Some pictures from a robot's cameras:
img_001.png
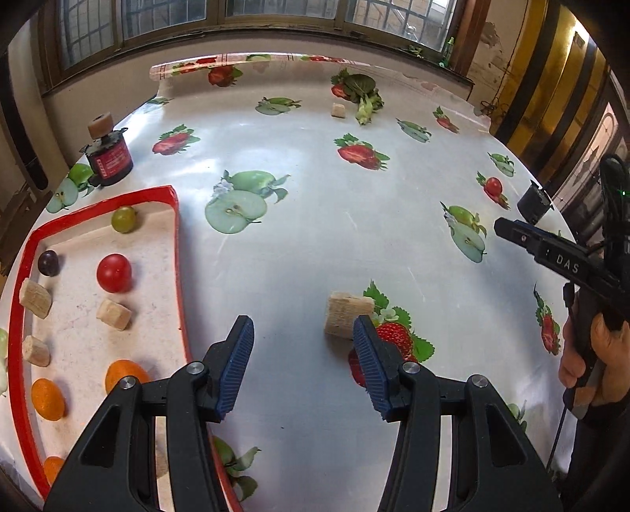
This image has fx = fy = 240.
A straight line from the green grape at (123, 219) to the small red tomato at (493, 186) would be 51.5 cm long.
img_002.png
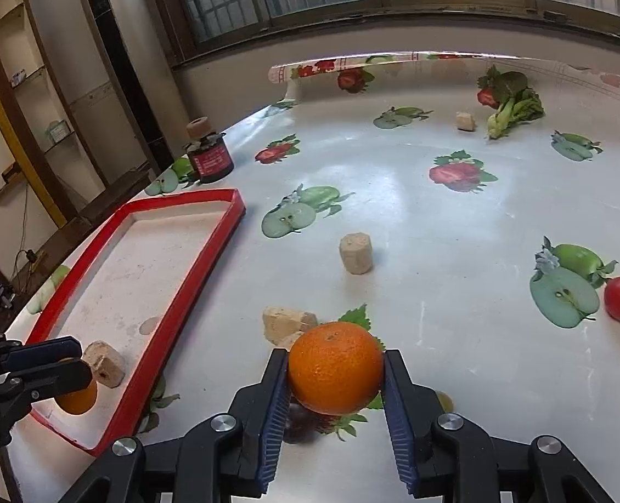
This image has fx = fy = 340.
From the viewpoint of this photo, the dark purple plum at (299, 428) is 18.6 cm away.
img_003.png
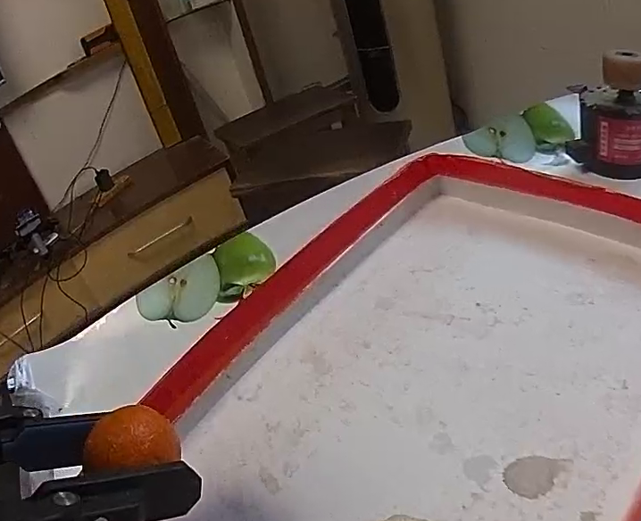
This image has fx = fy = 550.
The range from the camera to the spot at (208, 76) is 203.3 cm.
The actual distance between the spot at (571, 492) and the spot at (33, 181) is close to 210.6 cm.
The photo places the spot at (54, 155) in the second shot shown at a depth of 157.7 cm.
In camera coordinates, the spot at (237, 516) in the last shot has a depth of 21.2 cm.
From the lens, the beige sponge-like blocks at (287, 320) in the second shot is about 21.3 cm away.
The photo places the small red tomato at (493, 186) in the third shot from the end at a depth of 30.5 cm.
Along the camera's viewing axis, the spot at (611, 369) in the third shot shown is 21.8 cm out.
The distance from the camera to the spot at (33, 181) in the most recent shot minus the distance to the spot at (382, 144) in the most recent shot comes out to 66.6 cm.
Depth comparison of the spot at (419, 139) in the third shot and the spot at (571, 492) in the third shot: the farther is the spot at (419, 139) in the third shot.
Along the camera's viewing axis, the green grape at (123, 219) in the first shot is 18.0 cm out.
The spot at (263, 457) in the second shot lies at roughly 7.1 cm from the camera.
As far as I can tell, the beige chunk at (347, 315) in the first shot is 15.4 cm from the camera.
